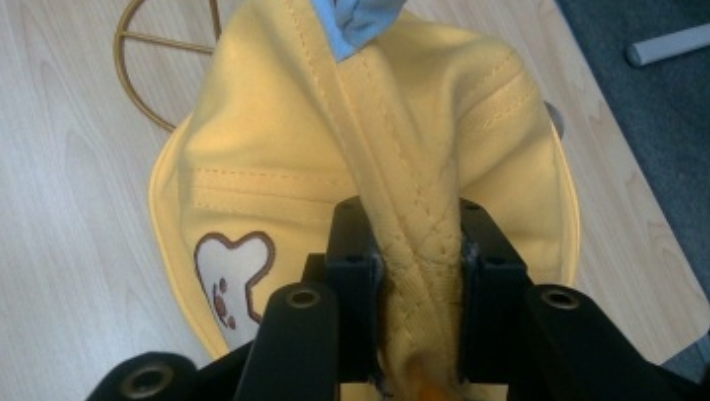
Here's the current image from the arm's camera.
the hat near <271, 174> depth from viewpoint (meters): 0.127
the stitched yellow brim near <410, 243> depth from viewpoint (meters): 0.086
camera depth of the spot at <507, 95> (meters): 0.139
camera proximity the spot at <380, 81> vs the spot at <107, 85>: spot at <380, 81>
